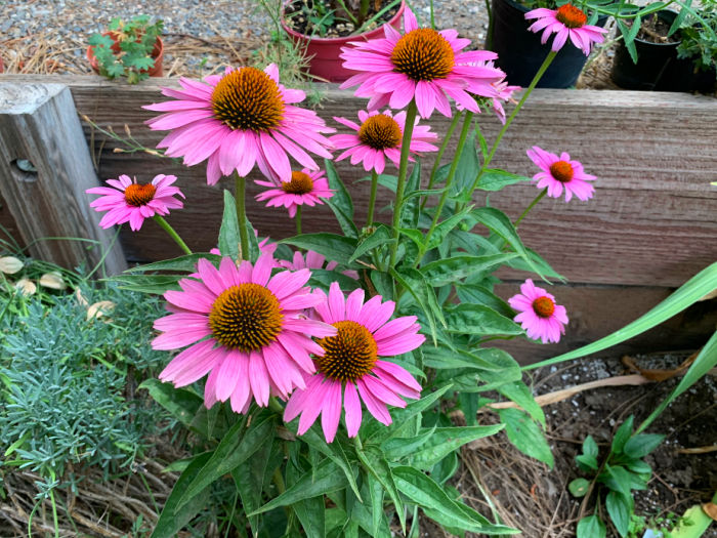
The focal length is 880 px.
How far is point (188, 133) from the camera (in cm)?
50.5
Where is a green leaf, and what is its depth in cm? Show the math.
Location: (441, 503)
Edges: (393, 473), (514, 533)
Apparent size = √((514 - 393)² + (533 - 473)²) = 135 px
Real size ≈ 8.8 cm
Distance from the camera = focal length × real size / apparent size = 880 × 8.8 / 135 = 57.4 cm
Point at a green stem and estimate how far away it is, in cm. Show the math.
Location: (402, 176)
Edges: (391, 266), (414, 98)
Apparent size = √((414 - 391)² + (266 - 98)²) = 170 px
Real size ≈ 10.4 cm
Distance from the camera = focal length × real size / apparent size = 880 × 10.4 / 170 = 53.8 cm
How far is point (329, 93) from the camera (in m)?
0.770
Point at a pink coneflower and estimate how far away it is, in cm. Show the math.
Location: (240, 125)
Edges: (143, 107), (332, 131)
Apparent size = √((332 - 143)² + (131 - 107)²) = 191 px
Real size ≈ 11.0 cm
Distance from the camera = focal length × real size / apparent size = 880 × 11.0 / 191 = 50.7 cm
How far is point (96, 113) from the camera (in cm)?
78.7
